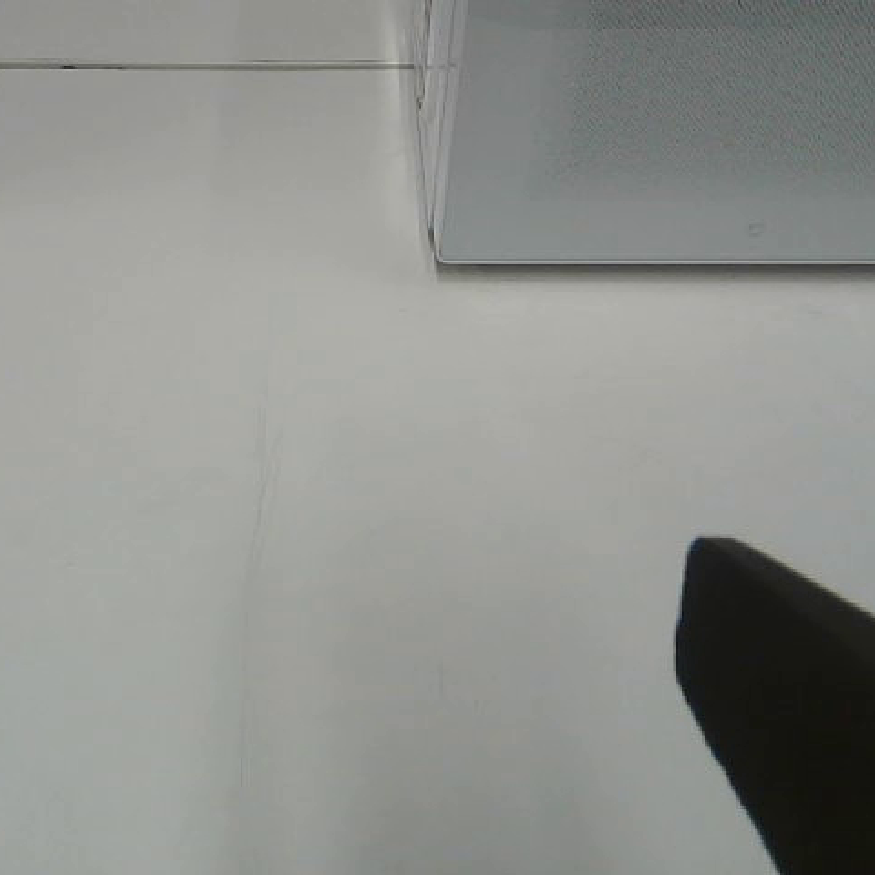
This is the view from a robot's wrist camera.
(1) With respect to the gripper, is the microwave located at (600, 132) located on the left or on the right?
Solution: Confirmed: right.
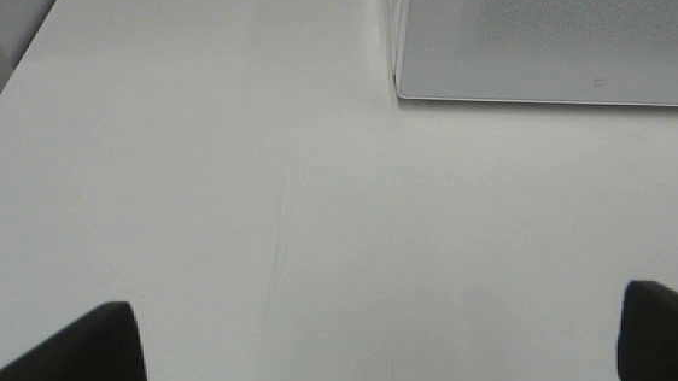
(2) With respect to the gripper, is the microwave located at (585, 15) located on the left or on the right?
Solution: Confirmed: right.
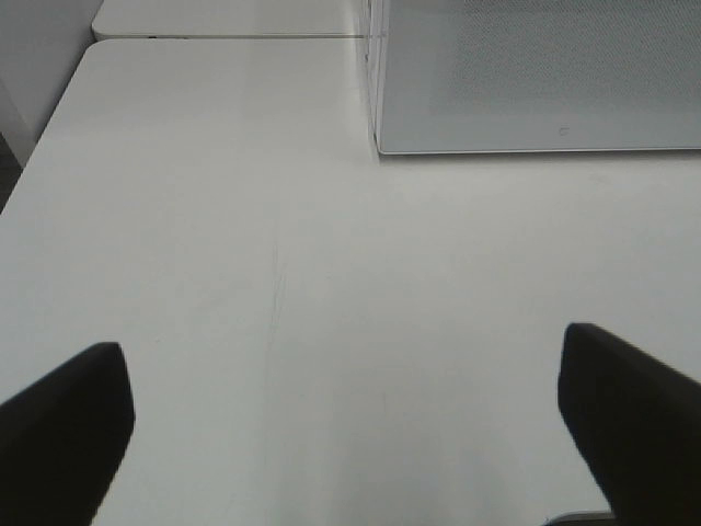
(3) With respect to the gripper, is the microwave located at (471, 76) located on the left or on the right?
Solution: Confirmed: right.
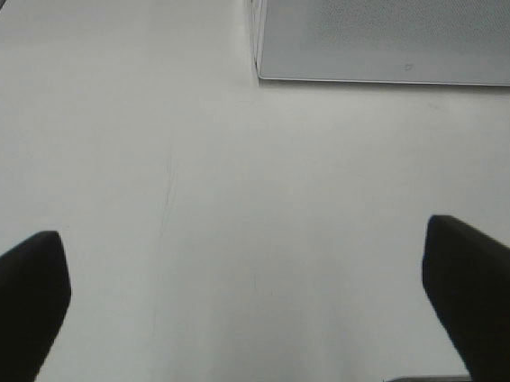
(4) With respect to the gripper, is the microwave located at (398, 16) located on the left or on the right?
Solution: Confirmed: right.
